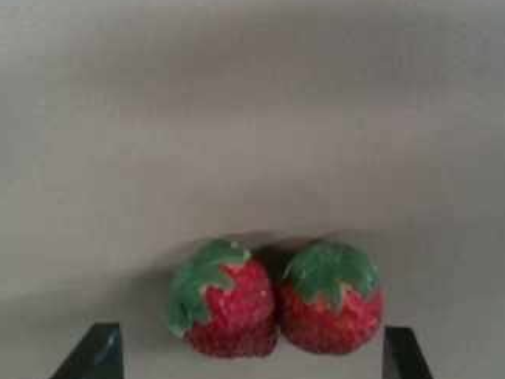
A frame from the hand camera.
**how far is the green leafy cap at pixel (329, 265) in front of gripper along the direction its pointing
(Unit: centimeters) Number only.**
0.8

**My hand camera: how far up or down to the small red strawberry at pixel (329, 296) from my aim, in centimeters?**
up 1.4

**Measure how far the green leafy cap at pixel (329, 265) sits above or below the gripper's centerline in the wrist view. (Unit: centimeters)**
up 2.1

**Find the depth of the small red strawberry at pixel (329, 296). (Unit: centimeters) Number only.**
16.5

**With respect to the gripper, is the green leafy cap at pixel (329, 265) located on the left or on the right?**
right

